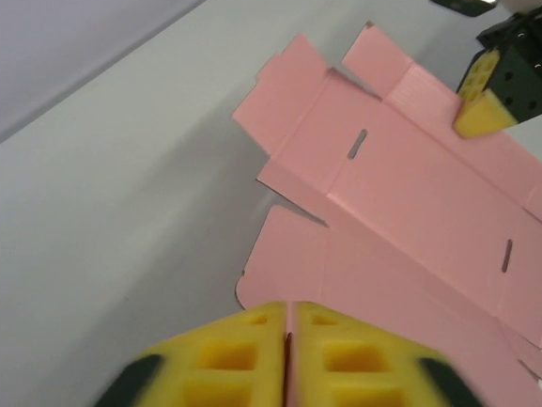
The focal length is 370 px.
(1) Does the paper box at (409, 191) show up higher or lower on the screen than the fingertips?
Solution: higher
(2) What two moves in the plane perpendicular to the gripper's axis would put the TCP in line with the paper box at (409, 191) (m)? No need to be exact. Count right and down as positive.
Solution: 0.08, 0.05
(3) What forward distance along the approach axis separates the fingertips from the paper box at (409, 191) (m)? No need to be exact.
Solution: 0.16
